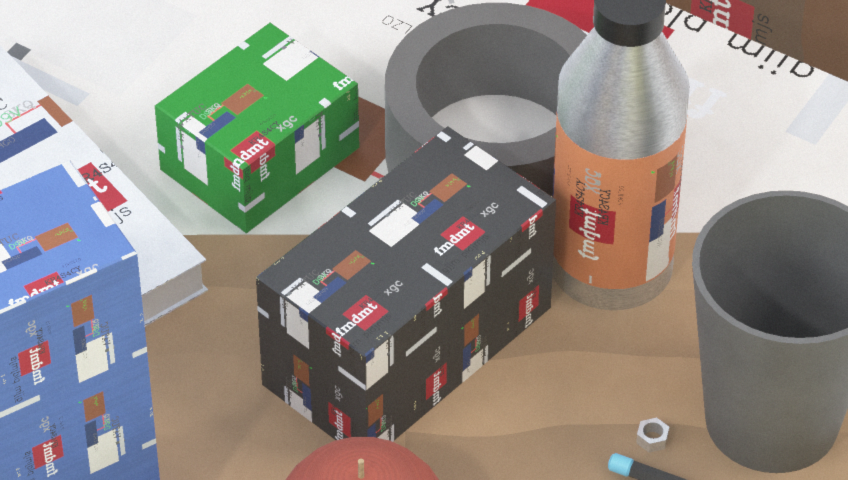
Looking through the camera, the bottle at pixel (619, 158) is about 4.5 ft away.
The estimated distance from the spot at pixel (4, 178) to the box at pixel (257, 126) is 0.4 ft.
Along the camera's viewing axis, the spot at pixel (16, 105) is 4.9 ft out.
The distance between the lens and the spot at pixel (4, 178) is 4.8 ft.
The spot at pixel (4, 185) appears at a camera distance of 4.8 ft.
Seen from the camera, the nut at pixel (656, 428) lies at a depth of 4.6 ft.
The scene depth at the box at pixel (257, 126) is 4.8 ft.
